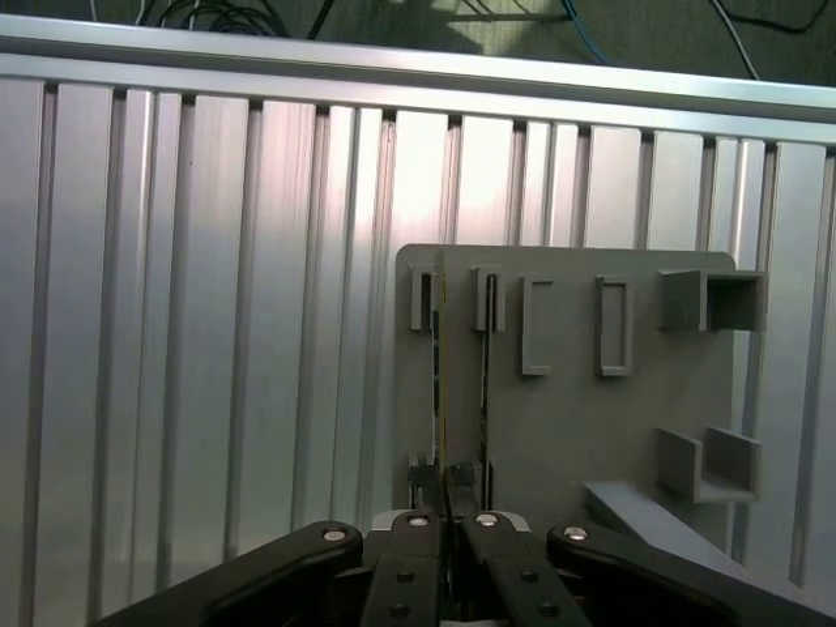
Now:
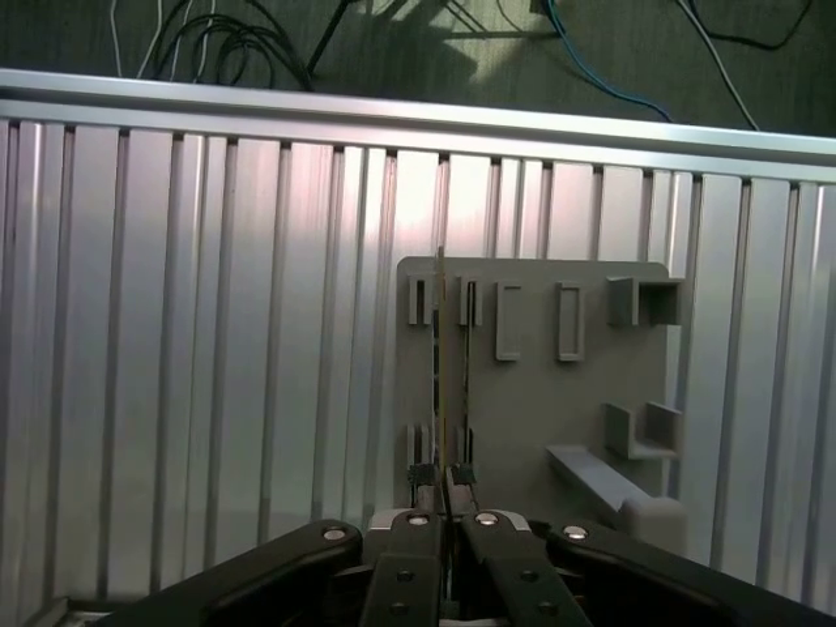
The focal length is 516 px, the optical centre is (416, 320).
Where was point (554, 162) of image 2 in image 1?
[593, 127]
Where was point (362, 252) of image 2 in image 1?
[352, 239]
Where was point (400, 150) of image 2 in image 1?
[400, 111]
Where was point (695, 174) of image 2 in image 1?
[768, 142]
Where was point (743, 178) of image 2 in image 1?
[828, 147]
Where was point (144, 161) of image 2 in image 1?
[77, 124]
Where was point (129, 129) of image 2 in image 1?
[58, 84]
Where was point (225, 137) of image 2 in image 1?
[179, 94]
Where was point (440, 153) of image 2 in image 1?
[450, 115]
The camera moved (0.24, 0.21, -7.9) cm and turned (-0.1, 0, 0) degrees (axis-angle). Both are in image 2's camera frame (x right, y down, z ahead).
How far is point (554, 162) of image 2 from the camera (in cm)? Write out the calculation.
Same point in image 1: (593, 127)
Lens distortion: small
Without the rotation = (593, 127) rotated by (0.1, 0, 0) degrees = (593, 126)
Shift in x = 593 - 554 = 39 px
Pixels from centre = 593 - 416 = 177 px
Depth = (focal length * move right - pixels from centre * move ahead) / shift = (516 * 0.24 - 177 * (-7.9)) / 39 = (123.84 - (-1398.3)) / 39 = 1522.14 / 39 = 39.0 cm
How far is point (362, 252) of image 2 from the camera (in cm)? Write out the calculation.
Same point in image 1: (352, 239)
Lens distortion: small
Without the rotation = (352, 239) rotated by (0.1, 0, 0) degrees = (352, 238)
Shift in y = 238 - 252 = -14 px
Pixels from centre = 238 - 320 = -82 px
Depth = (focal length * move down - pixels from centre * move ahead) / shift = (516 * 0.21 - (-82) * (-7.9)) / (-14) = (108.36 - 647.8) / (-14) = -539.44 / (-14) = 38.5 cm
